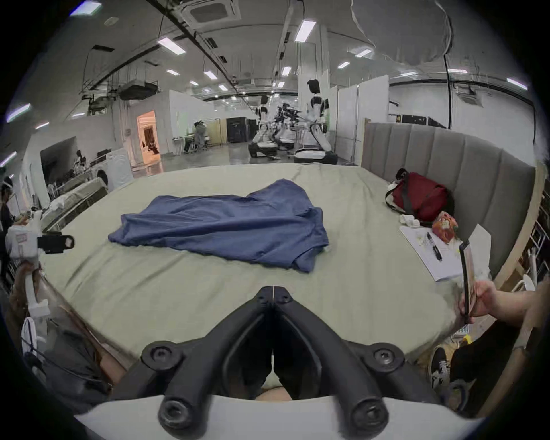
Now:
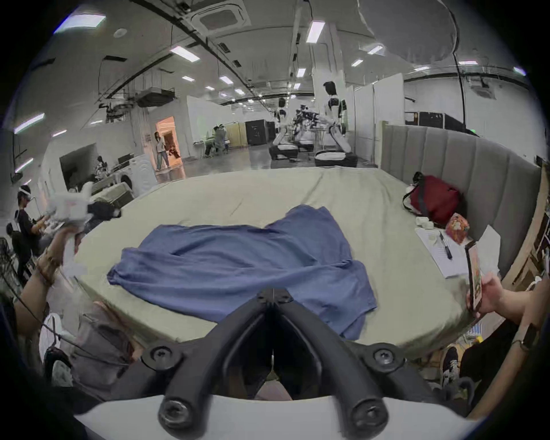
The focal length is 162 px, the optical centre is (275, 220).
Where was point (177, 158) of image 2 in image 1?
[156, 154]
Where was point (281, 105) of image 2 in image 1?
[263, 102]
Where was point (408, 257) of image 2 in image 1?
[394, 258]
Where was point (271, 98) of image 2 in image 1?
[254, 95]
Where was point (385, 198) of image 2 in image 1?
[367, 195]
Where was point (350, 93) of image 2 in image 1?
[333, 94]
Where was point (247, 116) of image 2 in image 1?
[228, 113]
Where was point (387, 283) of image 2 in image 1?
[373, 289]
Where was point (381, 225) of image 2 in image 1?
[363, 223]
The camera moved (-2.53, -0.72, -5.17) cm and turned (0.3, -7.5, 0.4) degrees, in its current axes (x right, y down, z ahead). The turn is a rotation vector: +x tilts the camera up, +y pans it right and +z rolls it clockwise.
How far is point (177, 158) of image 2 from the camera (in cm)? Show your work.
In image 1: (156, 154)
Lens distortion: too large to triangulate
Depth ≈ 645.2 cm
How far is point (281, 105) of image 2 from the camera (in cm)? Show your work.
In image 1: (263, 102)
Lens distortion: too large to triangulate
Depth ≈ 323.5 cm
